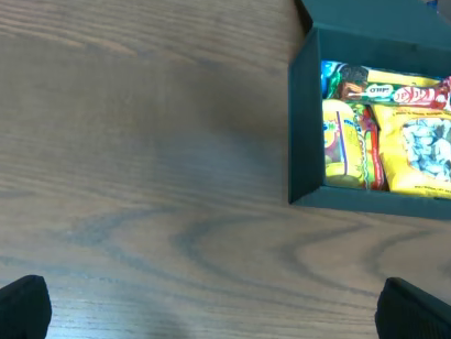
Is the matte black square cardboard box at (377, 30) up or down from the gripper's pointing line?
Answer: up
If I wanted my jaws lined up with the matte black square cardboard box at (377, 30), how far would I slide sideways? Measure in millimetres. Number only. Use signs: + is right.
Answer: 192
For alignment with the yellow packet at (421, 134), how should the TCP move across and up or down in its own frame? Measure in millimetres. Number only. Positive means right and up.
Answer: 227, -63
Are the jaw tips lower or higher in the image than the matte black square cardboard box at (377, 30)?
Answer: lower
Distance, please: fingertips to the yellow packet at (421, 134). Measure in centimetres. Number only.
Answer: 37.2
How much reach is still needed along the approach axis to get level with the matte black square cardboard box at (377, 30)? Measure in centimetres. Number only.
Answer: 36.5
